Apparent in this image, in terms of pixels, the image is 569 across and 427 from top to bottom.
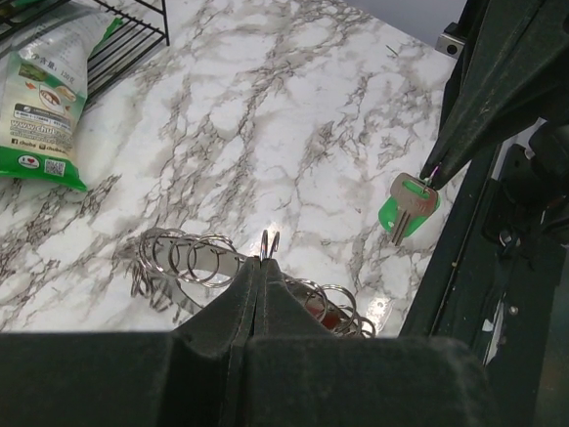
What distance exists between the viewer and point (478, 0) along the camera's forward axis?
0.20m

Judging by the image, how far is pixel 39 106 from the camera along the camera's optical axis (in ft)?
1.28

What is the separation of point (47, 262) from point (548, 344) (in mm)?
577

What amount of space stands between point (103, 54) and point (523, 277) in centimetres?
65.5

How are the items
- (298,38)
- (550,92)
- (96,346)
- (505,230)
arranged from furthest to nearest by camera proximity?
1. (298,38)
2. (505,230)
3. (550,92)
4. (96,346)

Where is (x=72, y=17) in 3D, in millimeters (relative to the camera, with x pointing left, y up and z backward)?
(247, 230, -442)

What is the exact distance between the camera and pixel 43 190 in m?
0.43

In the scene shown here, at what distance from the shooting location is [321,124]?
22.27 inches

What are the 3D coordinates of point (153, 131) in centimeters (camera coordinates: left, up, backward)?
(17.3, 10.9, -50.4)

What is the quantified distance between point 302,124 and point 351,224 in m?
0.17

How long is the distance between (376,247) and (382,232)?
2.5cm

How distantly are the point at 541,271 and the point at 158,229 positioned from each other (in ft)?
1.60

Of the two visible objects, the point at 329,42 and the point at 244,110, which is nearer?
the point at 244,110

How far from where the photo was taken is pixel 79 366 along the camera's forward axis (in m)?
0.03

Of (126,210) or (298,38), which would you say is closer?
(126,210)

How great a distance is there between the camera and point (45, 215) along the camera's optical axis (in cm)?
42.0

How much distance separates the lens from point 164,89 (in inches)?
21.45

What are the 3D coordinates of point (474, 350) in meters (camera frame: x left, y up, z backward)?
(-0.217, -0.156, -0.435)

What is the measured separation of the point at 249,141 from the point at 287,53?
203mm

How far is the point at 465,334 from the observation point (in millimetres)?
443

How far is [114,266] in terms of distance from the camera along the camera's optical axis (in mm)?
407

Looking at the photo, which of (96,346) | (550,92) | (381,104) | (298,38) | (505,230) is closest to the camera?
(96,346)
